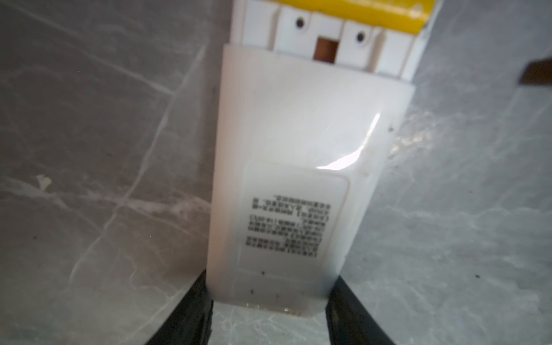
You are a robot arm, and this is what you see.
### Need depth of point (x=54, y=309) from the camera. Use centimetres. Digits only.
11.4

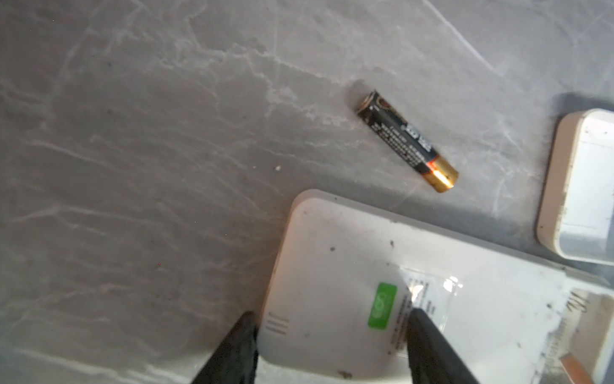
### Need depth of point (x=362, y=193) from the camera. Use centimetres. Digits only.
10.7

